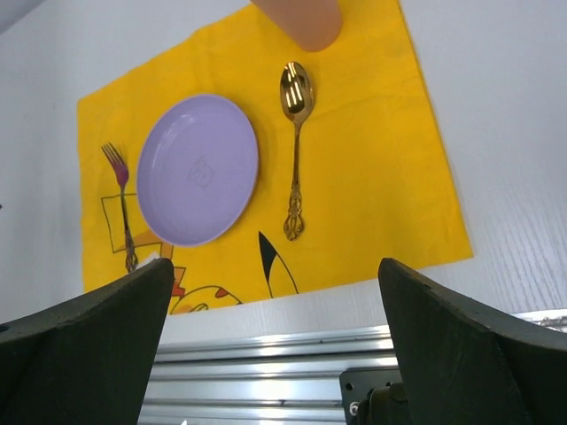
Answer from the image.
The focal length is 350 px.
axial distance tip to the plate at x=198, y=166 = 27 cm
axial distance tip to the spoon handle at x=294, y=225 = 17 cm
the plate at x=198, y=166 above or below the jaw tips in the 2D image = above
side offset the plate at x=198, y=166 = 11 cm to the left
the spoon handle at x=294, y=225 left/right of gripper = right
